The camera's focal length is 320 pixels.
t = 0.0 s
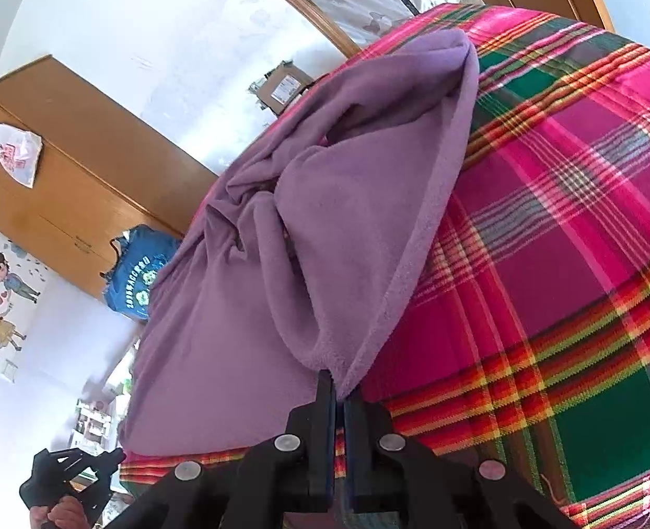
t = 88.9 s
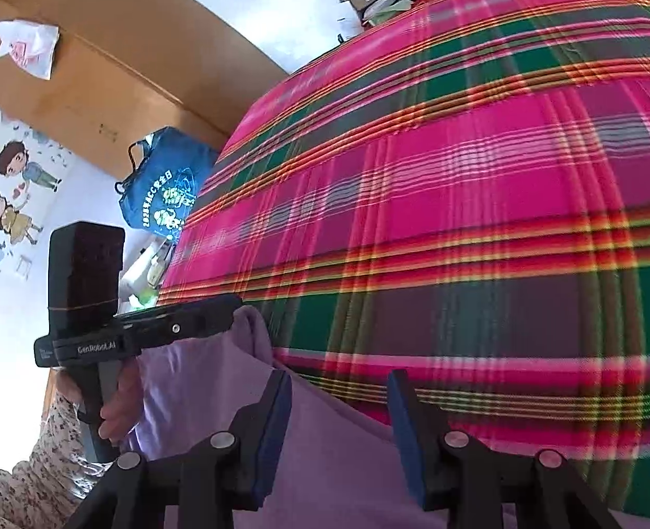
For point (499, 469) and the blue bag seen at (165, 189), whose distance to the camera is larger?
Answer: The blue bag seen at (165, 189).
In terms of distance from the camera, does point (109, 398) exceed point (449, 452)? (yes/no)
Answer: Yes.
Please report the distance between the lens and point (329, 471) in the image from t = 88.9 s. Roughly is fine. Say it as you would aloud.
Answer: Twelve centimetres.
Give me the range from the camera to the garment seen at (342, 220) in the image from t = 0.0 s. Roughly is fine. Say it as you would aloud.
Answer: Eighteen centimetres.
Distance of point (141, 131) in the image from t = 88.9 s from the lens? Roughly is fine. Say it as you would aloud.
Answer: One hundred nine centimetres.
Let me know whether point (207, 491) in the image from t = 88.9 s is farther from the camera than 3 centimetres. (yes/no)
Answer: Yes.
